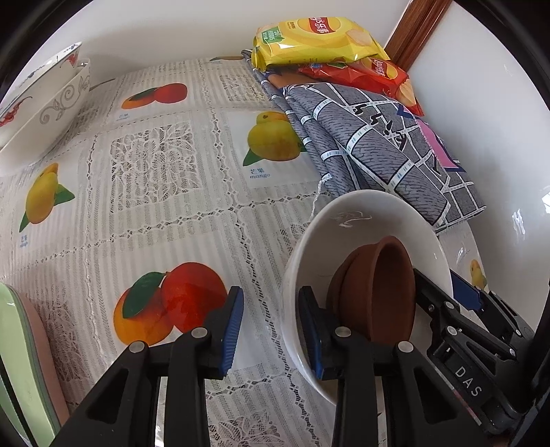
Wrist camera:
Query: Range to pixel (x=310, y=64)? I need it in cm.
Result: 22.0
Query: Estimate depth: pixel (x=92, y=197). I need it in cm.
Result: 12.7
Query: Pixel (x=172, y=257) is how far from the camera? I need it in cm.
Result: 13.0
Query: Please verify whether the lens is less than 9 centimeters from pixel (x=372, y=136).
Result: no
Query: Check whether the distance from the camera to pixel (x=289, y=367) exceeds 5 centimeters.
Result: yes
